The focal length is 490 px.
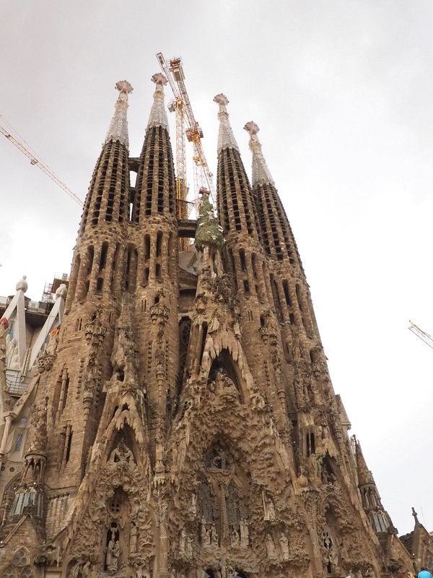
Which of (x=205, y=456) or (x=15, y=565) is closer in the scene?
(x=15, y=565)

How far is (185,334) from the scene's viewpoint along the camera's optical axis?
92.3ft

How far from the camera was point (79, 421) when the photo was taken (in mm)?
20047

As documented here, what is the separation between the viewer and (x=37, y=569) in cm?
1625

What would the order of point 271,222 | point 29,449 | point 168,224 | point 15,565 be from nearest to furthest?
point 15,565
point 29,449
point 168,224
point 271,222

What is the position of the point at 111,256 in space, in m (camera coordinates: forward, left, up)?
(26.61, 5.73, 1.79)

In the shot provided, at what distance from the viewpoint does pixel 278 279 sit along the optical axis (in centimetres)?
3231

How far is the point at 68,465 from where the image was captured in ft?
63.1

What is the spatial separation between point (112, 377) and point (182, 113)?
145 feet

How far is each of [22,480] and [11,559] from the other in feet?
10.2

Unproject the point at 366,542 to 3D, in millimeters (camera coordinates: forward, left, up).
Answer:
(21406, -6570, -11130)

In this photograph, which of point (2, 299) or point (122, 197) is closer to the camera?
point (122, 197)

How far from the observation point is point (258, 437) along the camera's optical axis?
866 inches

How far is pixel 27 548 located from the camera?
1630 centimetres

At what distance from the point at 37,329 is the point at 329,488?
2435cm

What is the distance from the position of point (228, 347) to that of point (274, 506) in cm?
737

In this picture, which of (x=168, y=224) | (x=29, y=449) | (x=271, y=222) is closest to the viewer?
(x=29, y=449)

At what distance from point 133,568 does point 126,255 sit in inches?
641

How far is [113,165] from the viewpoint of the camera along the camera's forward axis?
32.0 metres

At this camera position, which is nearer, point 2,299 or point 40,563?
point 40,563

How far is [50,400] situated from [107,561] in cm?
689

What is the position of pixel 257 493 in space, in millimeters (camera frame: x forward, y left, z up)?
(21297, -1811, -8900)

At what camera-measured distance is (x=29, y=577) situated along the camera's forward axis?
52.5 feet
